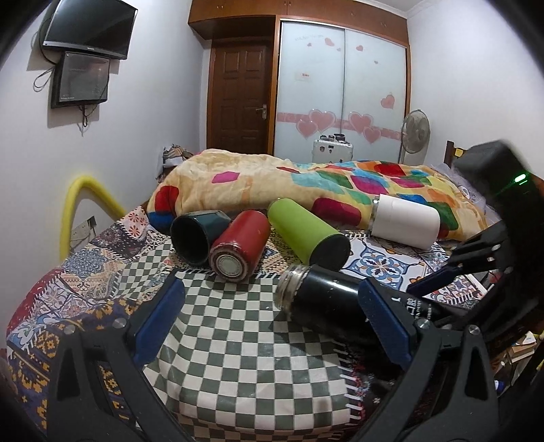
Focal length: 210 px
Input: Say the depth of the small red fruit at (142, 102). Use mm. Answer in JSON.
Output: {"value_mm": null}
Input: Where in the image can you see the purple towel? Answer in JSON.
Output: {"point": null}
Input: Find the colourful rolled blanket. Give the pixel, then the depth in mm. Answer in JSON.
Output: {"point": [306, 184], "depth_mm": 641}
